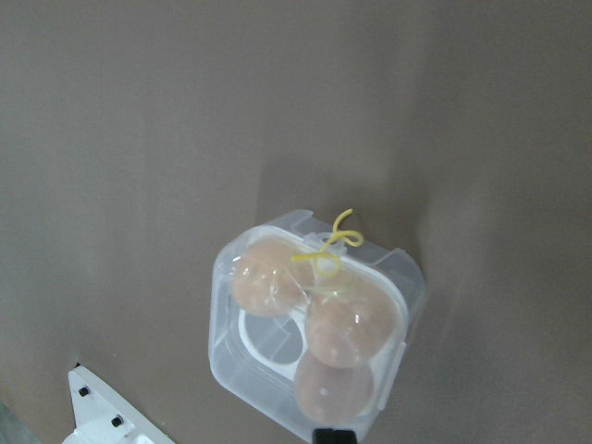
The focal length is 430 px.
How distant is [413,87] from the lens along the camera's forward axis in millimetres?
194

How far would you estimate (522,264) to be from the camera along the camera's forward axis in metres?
0.193

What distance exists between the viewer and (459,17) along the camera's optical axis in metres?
0.174

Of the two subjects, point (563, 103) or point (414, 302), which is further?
point (414, 302)

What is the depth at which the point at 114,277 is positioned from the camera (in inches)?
15.86

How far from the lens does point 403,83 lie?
0.195 metres

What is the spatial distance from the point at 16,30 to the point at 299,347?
0.348 m

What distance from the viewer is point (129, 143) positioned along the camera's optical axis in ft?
1.057

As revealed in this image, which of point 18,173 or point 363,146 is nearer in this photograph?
point 363,146

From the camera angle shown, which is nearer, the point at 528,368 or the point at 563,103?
the point at 563,103

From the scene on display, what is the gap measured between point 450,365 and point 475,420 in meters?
0.035

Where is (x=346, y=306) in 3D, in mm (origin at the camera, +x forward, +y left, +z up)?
(194, -22, -39)

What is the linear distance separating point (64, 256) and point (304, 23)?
36.6 centimetres

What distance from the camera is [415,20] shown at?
184mm

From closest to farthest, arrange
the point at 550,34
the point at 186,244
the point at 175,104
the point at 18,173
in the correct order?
the point at 550,34 → the point at 175,104 → the point at 186,244 → the point at 18,173

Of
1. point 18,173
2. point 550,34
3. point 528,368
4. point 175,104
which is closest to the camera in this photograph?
point 550,34

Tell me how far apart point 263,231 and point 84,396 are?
402mm

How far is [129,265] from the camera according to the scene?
0.380 meters

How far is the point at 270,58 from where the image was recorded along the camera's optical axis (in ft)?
0.755

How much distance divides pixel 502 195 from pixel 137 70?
0.242 m

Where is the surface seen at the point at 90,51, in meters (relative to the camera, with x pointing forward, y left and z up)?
(0.312, 0.151, 0.124)

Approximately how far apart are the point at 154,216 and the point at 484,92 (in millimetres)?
251

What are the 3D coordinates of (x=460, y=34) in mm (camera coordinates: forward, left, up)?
(176, -67, 77)
